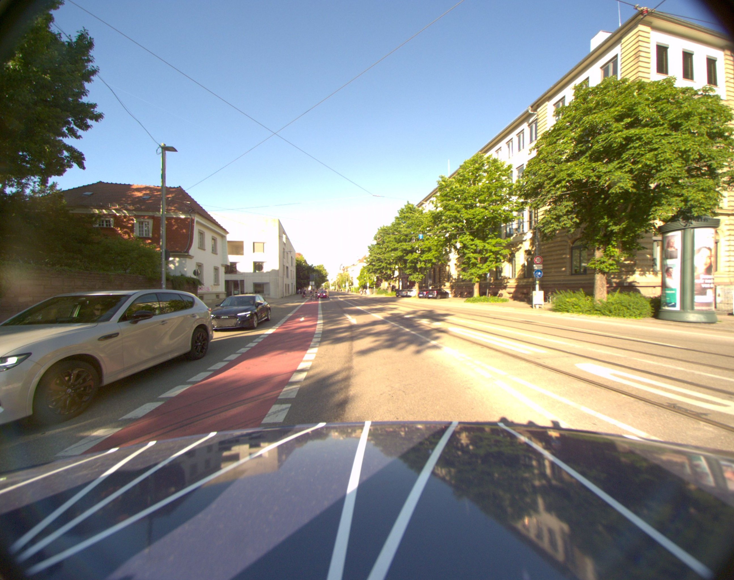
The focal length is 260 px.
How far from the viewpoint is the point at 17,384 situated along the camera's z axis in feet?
9.13

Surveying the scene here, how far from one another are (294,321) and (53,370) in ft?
35.1

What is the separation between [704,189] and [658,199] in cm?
139

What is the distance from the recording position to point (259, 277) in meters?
43.7

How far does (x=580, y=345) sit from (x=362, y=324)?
309 inches

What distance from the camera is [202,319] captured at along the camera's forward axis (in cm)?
636

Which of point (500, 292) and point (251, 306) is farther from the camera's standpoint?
point (500, 292)

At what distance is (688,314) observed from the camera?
11.0 metres

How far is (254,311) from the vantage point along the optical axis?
10.8 metres

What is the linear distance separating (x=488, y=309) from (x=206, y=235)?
26.2 meters

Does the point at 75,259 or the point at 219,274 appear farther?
the point at 219,274

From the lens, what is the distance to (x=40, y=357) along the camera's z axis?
120 inches

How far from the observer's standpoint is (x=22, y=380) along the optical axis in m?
2.81

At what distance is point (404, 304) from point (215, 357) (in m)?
21.7

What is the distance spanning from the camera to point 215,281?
27468 millimetres

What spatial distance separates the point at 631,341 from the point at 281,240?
4610 centimetres

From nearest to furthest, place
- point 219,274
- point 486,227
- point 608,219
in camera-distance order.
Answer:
point 608,219 < point 486,227 < point 219,274

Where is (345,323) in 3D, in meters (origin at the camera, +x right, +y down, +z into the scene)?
(-1.10, 1.47, 12.53)

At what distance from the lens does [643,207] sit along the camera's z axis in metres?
11.4

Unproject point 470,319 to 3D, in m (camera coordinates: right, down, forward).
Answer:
(5.35, 1.38, 13.54)

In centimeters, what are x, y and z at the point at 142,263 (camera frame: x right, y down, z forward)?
(-1265, -162, 1444)

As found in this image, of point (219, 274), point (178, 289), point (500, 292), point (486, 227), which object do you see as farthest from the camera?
point (500, 292)

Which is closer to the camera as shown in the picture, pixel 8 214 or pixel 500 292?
pixel 8 214
